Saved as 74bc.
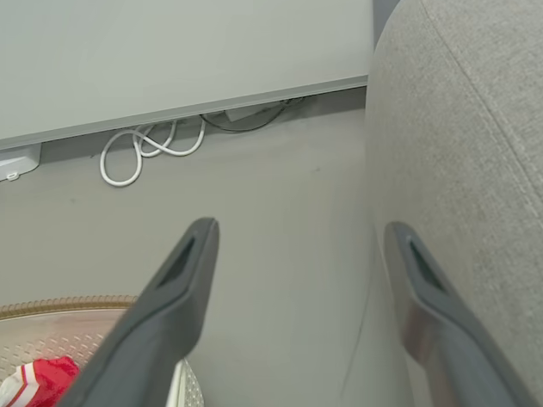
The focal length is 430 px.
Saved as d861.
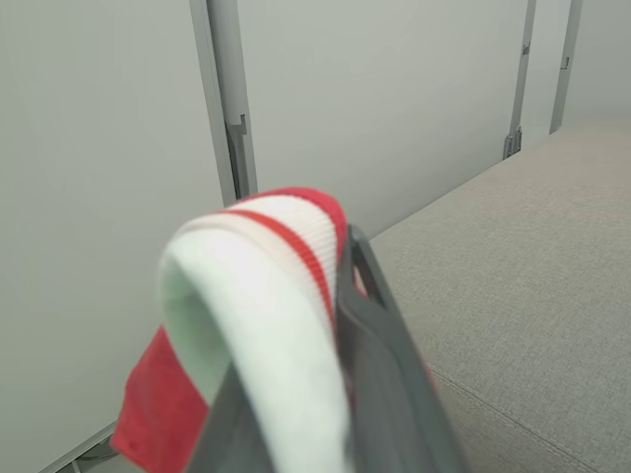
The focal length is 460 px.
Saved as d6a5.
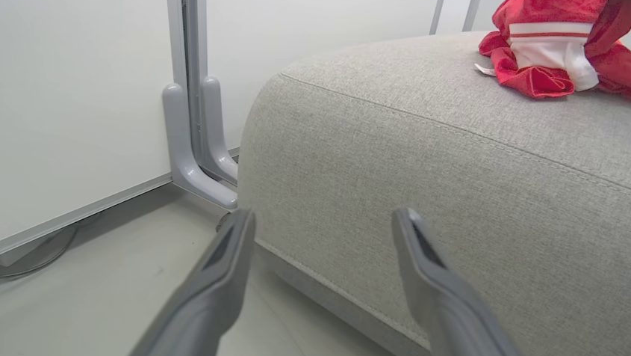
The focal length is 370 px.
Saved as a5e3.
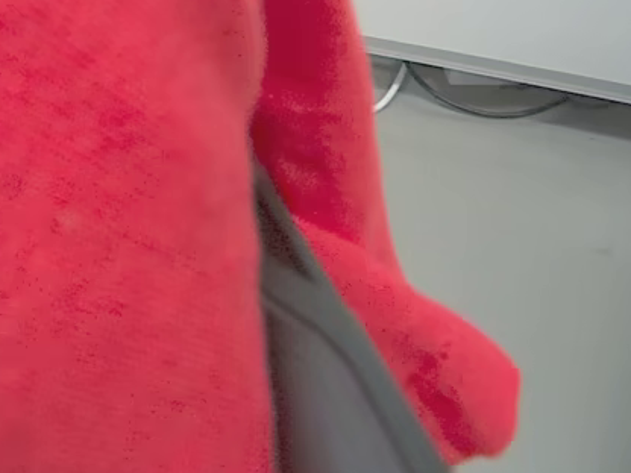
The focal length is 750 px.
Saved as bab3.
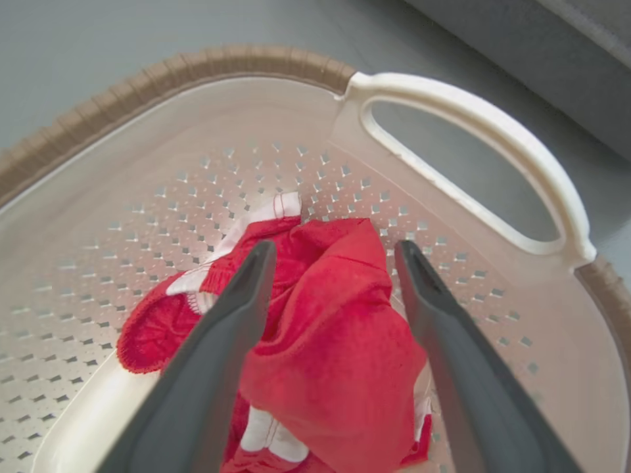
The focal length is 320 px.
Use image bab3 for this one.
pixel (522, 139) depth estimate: 3.8 in
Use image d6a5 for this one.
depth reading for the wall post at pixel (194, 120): 28.4 in
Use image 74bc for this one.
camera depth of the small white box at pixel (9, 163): 32.2 in
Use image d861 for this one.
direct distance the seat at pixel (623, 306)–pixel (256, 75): 23.9 in
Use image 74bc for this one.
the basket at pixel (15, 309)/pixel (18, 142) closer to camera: The basket at pixel (15, 309)
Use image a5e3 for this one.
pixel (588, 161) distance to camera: 31.1 in
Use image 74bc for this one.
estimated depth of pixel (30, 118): 29.5 in
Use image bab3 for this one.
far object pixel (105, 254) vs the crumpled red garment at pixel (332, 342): Pixel (105, 254)
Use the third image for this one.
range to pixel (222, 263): 3.3 in
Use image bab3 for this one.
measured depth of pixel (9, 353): 6.2 in
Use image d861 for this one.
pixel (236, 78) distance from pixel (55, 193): 12.3 in
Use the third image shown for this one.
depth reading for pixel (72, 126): 20.9 in
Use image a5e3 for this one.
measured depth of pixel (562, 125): 32.2 in
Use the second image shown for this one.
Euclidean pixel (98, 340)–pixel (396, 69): 30.9 in
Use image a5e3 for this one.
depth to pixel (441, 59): 30.0 in
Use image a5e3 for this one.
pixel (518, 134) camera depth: 31.7 in
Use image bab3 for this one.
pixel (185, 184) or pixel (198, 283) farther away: Pixel (198, 283)
